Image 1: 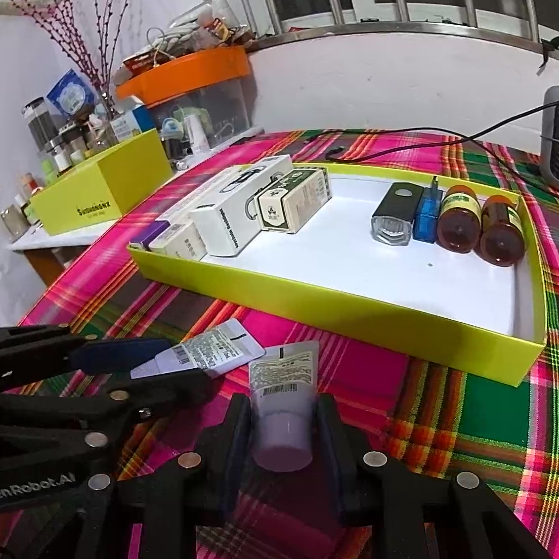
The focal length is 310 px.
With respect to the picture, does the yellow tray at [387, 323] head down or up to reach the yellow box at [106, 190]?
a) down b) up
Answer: b)
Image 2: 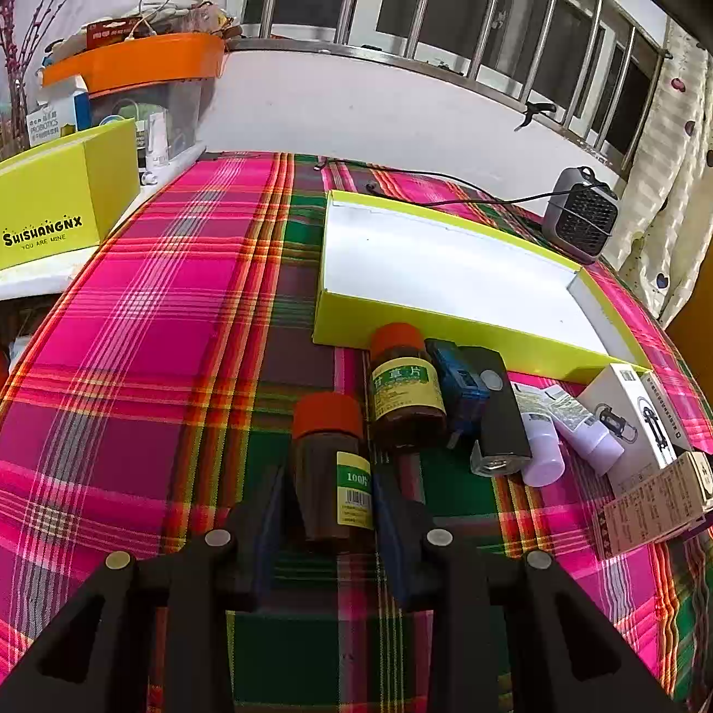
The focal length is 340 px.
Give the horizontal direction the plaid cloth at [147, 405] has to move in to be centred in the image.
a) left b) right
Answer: b)
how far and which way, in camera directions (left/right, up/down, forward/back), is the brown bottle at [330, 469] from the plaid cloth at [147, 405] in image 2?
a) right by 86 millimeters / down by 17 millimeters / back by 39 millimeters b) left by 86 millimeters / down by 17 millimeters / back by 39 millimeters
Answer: a)
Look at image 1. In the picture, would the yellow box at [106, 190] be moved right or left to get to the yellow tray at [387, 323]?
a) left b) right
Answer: b)
